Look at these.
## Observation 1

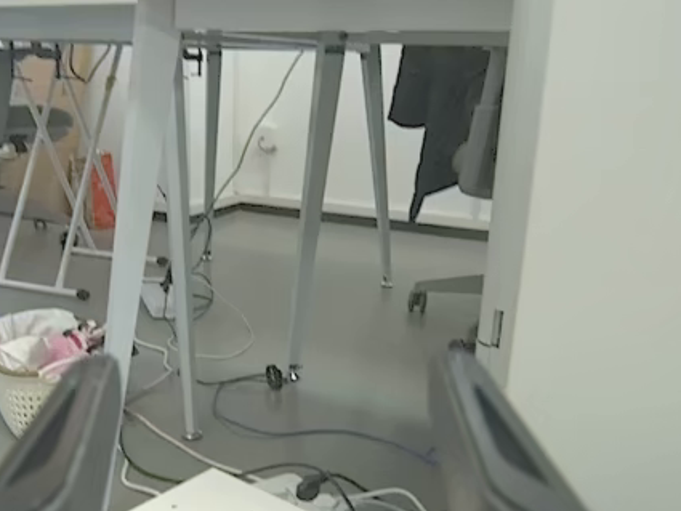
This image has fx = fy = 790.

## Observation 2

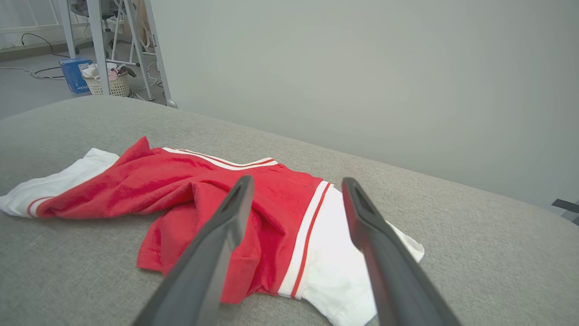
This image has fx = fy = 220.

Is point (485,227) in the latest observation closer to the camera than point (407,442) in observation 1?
Yes
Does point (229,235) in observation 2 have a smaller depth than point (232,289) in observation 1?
Yes
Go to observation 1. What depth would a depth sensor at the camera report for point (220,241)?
3.02 m
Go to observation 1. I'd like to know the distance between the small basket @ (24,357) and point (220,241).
1.75 m
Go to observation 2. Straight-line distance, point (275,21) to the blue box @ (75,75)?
1.62 m
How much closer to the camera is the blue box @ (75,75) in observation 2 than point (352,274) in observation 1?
1.13 m
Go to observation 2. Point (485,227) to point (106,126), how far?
0.60 m
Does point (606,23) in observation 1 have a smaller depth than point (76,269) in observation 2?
No
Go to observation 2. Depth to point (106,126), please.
0.38 m
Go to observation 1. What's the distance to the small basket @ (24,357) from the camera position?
1.28 m
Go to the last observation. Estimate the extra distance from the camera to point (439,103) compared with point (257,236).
0.28 m
